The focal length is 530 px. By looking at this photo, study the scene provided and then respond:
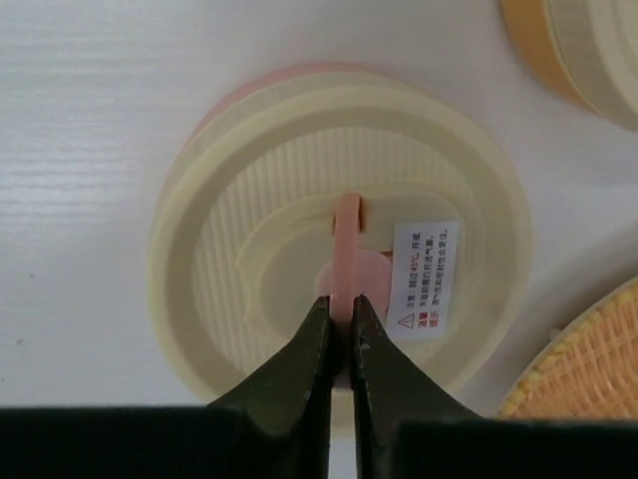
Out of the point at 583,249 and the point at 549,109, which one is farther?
the point at 583,249

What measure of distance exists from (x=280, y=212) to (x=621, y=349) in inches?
8.33

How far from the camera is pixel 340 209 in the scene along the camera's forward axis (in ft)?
0.472

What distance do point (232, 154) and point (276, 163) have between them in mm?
12

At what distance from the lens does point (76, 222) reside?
7.93 inches

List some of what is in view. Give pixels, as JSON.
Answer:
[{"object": "pink lunch box", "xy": [278, 82]}]

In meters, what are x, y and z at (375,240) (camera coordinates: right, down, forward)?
(0.016, 0.000, 0.151)

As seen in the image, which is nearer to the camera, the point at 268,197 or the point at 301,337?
the point at 301,337

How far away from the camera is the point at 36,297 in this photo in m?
0.213

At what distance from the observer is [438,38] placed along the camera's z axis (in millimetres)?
187

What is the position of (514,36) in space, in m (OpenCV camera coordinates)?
(0.070, -0.073, 0.182)

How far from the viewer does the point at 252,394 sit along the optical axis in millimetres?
82

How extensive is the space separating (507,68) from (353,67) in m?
0.060

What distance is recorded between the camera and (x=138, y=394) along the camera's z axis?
0.239m

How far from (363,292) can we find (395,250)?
16 millimetres

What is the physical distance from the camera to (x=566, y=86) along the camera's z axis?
0.546 feet

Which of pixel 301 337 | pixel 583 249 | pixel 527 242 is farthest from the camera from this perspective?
pixel 583 249

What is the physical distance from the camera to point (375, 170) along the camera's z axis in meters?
0.144
